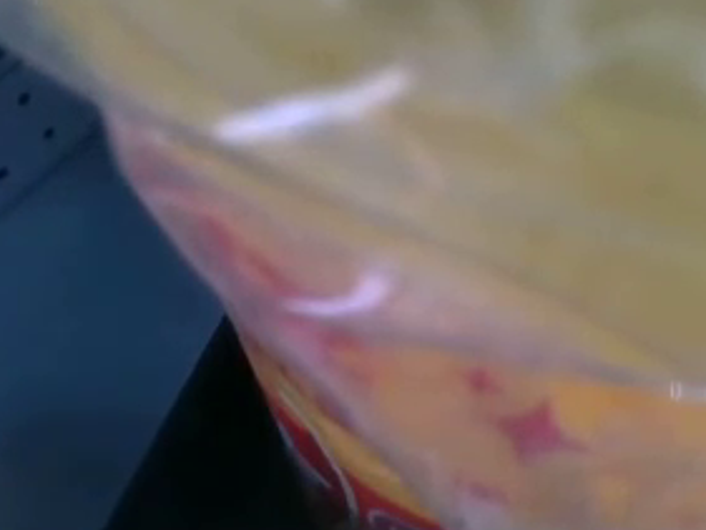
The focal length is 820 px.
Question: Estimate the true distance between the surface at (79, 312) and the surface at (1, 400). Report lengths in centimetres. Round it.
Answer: 4 cm or so.

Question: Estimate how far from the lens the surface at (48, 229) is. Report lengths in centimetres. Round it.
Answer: Approximately 34 cm.

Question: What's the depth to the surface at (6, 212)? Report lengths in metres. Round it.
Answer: That's 0.35 m.

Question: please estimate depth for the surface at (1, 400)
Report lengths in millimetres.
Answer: I'd estimate 312 mm.

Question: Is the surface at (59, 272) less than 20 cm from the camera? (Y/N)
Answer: N

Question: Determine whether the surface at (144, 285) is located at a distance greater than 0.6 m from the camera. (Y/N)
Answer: N

